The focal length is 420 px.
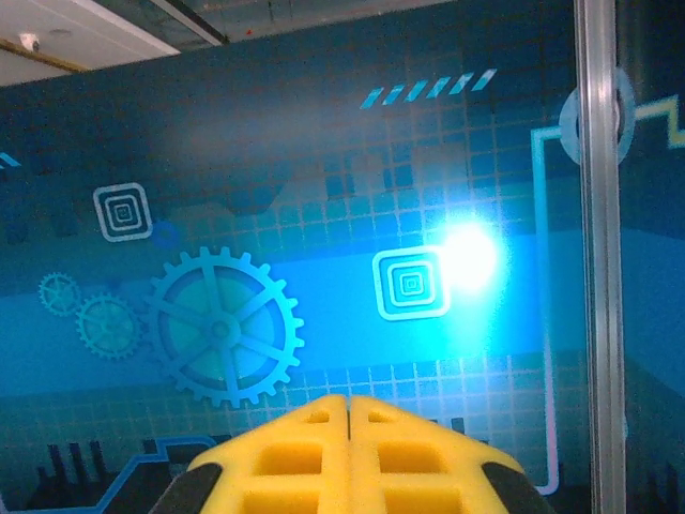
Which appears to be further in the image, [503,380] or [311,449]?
[503,380]

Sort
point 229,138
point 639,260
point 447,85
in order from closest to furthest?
point 639,260 < point 447,85 < point 229,138

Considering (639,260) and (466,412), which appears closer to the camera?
(639,260)

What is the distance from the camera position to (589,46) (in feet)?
1.775

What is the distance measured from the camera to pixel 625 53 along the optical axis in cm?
50.5

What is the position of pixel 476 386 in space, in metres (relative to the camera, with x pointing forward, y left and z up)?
(0.682, -0.217, -0.203)

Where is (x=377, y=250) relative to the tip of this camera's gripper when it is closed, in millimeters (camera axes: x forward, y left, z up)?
(562, -50, 52)

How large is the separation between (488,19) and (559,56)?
0.109 m

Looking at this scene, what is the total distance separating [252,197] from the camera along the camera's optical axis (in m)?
0.660

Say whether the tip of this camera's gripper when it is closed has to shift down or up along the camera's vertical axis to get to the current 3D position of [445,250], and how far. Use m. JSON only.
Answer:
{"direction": "up", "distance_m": 0.052}

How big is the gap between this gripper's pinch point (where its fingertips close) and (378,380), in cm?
63.1

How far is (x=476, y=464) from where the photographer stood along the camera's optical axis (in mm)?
62

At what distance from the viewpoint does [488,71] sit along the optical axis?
585 mm

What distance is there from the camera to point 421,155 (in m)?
0.619

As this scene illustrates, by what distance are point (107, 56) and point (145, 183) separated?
3.111 m

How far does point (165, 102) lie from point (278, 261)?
0.302m

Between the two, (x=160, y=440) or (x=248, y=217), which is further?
(x=160, y=440)

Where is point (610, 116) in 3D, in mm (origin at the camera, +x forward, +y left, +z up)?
(538, -345, 188)

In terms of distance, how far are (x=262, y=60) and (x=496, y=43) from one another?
0.333 metres

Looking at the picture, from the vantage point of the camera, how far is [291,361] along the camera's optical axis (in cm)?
71.0

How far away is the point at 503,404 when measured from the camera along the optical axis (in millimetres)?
682

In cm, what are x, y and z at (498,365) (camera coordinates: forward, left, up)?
(67.1, -24.8, -16.8)

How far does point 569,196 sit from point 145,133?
25.70 inches

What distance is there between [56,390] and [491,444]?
2.583 feet

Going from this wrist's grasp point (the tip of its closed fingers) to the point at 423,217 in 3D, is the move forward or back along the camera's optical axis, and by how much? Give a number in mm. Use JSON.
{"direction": "forward", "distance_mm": 545}

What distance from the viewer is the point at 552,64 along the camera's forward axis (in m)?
0.573

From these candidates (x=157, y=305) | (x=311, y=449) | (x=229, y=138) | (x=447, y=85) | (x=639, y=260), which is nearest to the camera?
(x=311, y=449)
